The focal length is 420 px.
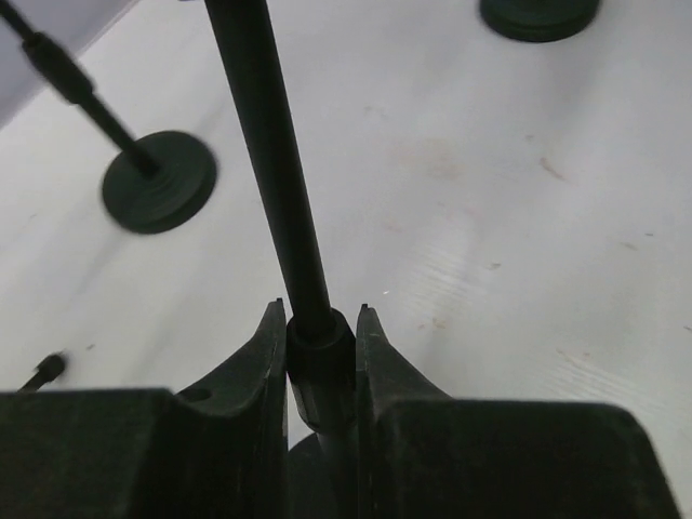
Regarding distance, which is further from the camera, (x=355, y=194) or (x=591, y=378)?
(x=355, y=194)

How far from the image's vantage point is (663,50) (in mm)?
373

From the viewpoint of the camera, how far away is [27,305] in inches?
14.18

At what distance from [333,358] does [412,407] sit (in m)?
0.064

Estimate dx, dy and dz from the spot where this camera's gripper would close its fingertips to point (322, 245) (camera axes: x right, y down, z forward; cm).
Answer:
(-1.5, -3.4, 19.1)

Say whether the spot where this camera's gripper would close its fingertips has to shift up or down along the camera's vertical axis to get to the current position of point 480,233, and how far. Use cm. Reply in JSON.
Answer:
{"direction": "up", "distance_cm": 4.3}

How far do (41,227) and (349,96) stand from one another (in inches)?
12.56

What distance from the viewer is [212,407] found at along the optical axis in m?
0.035

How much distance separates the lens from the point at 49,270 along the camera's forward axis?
0.373 meters

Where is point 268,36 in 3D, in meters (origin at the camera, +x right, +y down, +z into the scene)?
(-0.015, -0.041, 0.076)

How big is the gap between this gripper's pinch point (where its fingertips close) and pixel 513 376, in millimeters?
178

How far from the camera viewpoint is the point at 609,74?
372 millimetres

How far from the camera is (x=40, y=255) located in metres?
0.382

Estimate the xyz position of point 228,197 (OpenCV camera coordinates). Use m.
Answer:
(-0.107, -0.060, 0.377)

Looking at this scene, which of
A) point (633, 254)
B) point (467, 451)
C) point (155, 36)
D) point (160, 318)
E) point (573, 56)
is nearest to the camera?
point (467, 451)

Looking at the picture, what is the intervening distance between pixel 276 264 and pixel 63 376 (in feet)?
0.609

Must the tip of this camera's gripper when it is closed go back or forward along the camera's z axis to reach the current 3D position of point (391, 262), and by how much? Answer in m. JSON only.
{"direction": "forward", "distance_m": 0.175}

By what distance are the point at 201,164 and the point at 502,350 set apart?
0.296 metres

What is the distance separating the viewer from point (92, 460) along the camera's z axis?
0.102 ft

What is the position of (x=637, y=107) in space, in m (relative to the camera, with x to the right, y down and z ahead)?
(0.242, -0.132, 0.352)

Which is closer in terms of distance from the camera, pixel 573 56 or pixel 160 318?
pixel 160 318

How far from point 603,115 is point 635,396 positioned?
23.1 cm

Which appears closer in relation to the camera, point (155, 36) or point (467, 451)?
point (467, 451)

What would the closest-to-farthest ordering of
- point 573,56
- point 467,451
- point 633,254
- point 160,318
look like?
1. point 467,451
2. point 633,254
3. point 160,318
4. point 573,56

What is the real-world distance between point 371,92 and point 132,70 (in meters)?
0.287

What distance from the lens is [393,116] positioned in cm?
38.9

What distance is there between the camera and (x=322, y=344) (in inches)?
4.33
